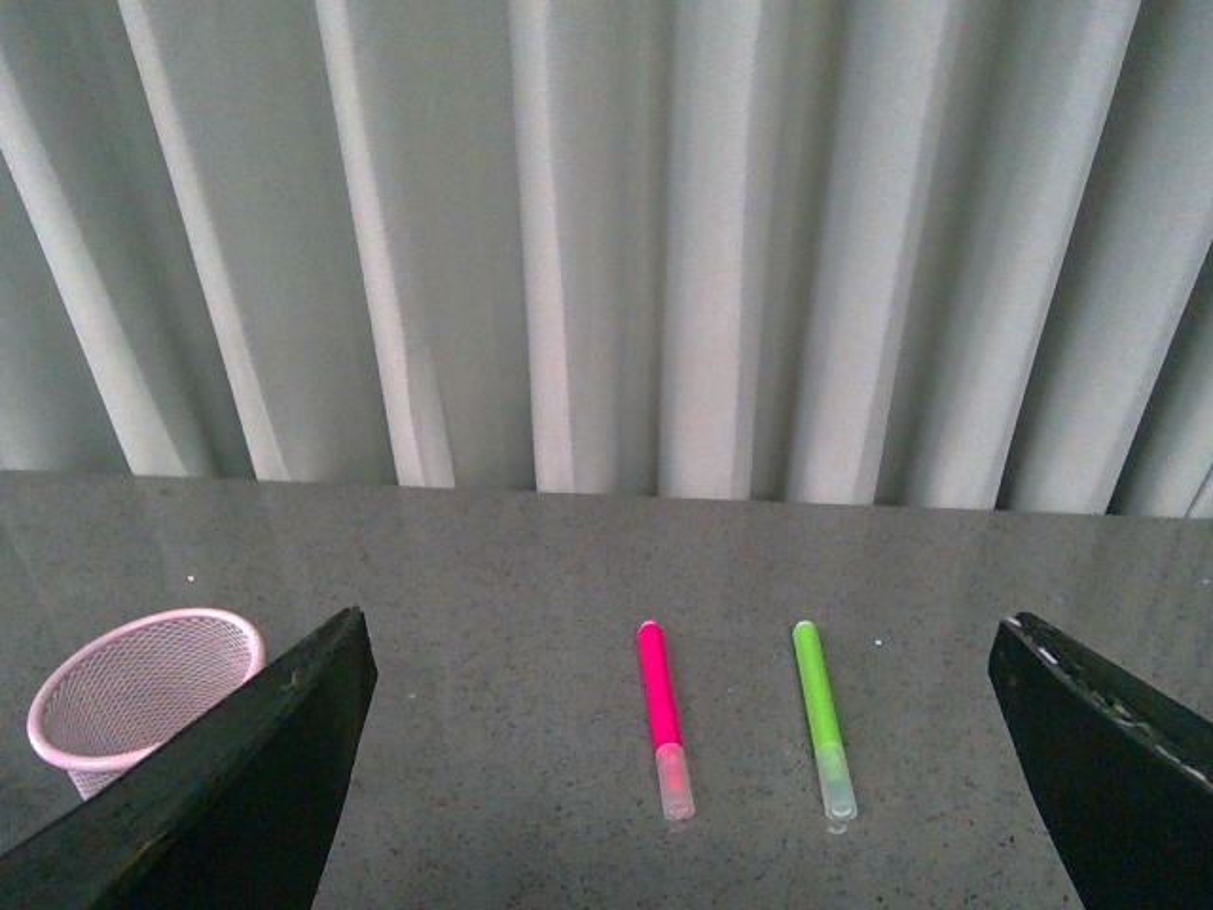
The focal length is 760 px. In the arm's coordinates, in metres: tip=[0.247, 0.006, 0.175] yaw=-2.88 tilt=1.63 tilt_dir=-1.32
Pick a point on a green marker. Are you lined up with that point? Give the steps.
Green marker: pixel (819, 702)
Spot straight below the gripper: below the image
Offset right in the image: about 0.105 m
Offset up in the image: about 0.241 m
Image right, in the arm's axes = (cos(yaw), sin(yaw)) = (cos(-2.88), sin(-2.88)) = (-0.966, -0.259)
Image up, in the arm's axes = (-sin(yaw), cos(yaw)) = (0.259, -0.966)
Move = offset right * image right + offset up * image up = 0.105 * (-0.966, -0.259) + 0.241 * (0.259, -0.966) = (-0.039, -0.260) m
New position = tip + move = (0.247, 0.006) + (-0.039, -0.260) = (0.208, -0.254) m
Length of the move = sqrt((-0.039)^2 + (-0.260)^2) = 0.263 m
Lined up (within 0.02 m)? 0.263 >= 0.02, so no
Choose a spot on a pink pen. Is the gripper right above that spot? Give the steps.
Pink pen: pixel (651, 639)
Spot straight below the gripper: below the image
Offset right in the image: about 0.012 m
Offset up in the image: about 0.294 m
Image right, in the arm's axes = (cos(yaw), sin(yaw)) = (cos(-2.88), sin(-2.88)) = (-0.966, -0.259)
Image up, in the arm's axes = (-sin(yaw), cos(yaw)) = (0.259, -0.966)
Move = offset right * image right + offset up * image up = 0.012 * (-0.966, -0.259) + 0.294 * (0.259, -0.966) = (0.065, -0.287) m
New position = tip + move = (0.247, 0.006) + (0.065, -0.287) = (0.312, -0.281) m
Length of the move = sqrt(0.065^2 + (-0.287)^2) = 0.294 m
Lined up (within 0.02 m)? 0.294 >= 0.02, so no
